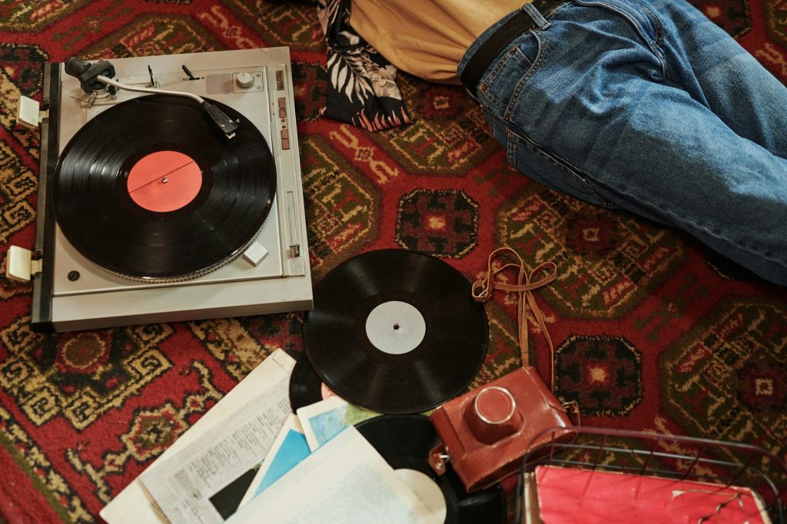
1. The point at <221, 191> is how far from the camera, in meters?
1.480 meters from the camera.
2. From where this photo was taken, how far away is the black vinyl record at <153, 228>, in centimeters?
Close to 145.4 centimeters.
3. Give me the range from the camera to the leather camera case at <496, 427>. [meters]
I'd estimate 1.355 meters.
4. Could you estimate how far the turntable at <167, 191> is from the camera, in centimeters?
The camera is 148.0 centimeters from the turntable at <167, 191>.
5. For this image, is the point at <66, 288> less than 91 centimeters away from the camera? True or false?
false
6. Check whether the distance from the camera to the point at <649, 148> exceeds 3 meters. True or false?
false
